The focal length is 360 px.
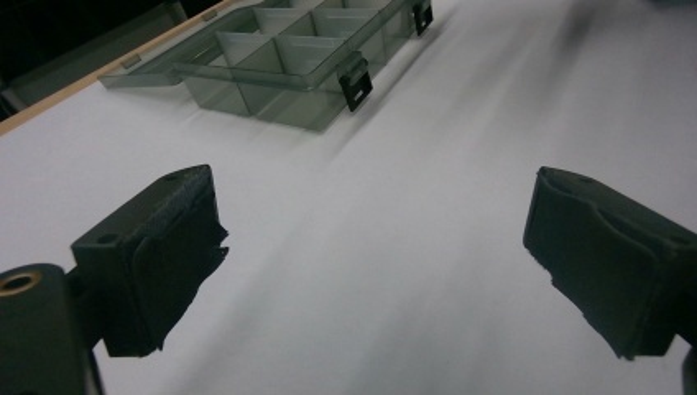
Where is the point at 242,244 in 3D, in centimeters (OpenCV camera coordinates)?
(-5.4, 2.4, 18.3)

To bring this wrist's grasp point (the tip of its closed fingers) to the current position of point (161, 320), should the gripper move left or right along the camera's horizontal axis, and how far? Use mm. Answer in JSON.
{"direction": "left", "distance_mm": 48}

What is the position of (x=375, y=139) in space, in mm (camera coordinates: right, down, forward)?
(17, -37, 224)

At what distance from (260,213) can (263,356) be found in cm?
8.0

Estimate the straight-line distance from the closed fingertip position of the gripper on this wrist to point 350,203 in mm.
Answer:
79

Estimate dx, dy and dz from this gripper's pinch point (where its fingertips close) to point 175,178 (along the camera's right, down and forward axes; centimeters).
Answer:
(-5.2, -0.7, -2.4)

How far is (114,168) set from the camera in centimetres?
25.5

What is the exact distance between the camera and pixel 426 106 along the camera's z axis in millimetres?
239

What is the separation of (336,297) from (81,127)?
0.295 meters

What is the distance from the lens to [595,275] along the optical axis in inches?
2.66

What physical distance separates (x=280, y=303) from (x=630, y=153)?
188 millimetres

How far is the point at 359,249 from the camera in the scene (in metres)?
0.168

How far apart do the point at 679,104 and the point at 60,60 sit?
1.824 m

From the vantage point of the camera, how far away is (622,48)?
9.74 inches

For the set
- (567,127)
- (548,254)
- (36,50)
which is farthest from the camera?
(36,50)

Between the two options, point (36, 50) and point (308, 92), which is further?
point (36, 50)

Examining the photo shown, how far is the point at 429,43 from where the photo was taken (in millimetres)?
300

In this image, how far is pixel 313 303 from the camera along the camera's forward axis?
15.3cm

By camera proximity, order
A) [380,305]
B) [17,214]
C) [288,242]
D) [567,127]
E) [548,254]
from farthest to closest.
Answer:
[17,214], [567,127], [288,242], [380,305], [548,254]

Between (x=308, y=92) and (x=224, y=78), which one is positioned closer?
(x=308, y=92)

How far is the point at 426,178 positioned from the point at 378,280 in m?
0.067

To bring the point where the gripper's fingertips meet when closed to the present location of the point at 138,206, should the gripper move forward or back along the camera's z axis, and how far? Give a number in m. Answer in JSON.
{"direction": "back", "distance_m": 0.036}

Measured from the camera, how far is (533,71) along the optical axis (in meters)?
0.246

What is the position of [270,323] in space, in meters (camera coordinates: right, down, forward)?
(-0.033, 0.053, 0.149)

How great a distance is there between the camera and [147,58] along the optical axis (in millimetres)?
378

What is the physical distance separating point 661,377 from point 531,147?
0.118 metres
